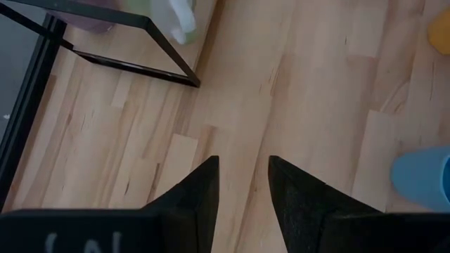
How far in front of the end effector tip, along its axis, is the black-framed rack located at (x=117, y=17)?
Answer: Something like 4.4 in.
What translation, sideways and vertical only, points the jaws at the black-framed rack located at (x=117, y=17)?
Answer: 4.0 in left and 3.1 in up should do it.
